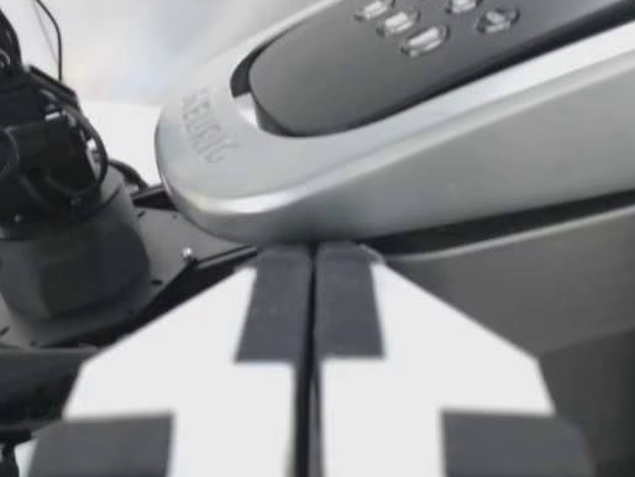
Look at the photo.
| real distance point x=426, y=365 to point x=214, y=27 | 821 millimetres |
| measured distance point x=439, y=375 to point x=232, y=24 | 813 millimetres |
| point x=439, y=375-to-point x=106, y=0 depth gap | 790 millimetres |
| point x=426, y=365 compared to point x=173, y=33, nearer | point x=426, y=365 |
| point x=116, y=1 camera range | 858 millimetres |
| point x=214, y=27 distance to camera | 848 millimetres |
